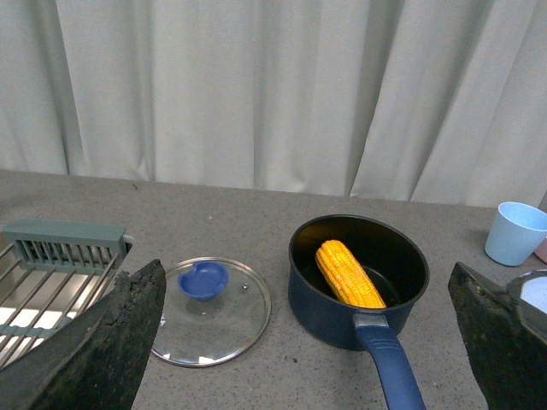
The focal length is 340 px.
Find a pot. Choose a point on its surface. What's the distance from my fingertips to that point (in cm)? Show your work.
Where the fingertips would meet: pixel (307, 272), depth ≈ 10.2 cm
Pot: pixel (394, 262), depth ≈ 46.8 cm
Ahead = object depth - fingertip depth = 46.8 - 10.2 = 36.6 cm
Right of the fingertips ≈ 15.6 cm
Down from the fingertips ≈ 5.4 cm
Straight-line distance = √(ahead² + right² + down²) = √(36.6² + 15.6² + 5.4²) = 40.2 cm
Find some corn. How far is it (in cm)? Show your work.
Pixel: (346, 278)
Edge pixels: (332, 289), (362, 269)
Span in pixels = √((362 - 332)² + (289 - 269)²) = 36 px
Real span ≈ 4.6 cm
Distance = focal length · real span / span in pixels = 340 · 4.6 / 36 = 43.4 cm
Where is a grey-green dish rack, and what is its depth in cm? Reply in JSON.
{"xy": [60, 265], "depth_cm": 58.4}
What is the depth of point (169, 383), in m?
0.359
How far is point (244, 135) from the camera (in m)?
0.636
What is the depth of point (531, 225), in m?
0.541
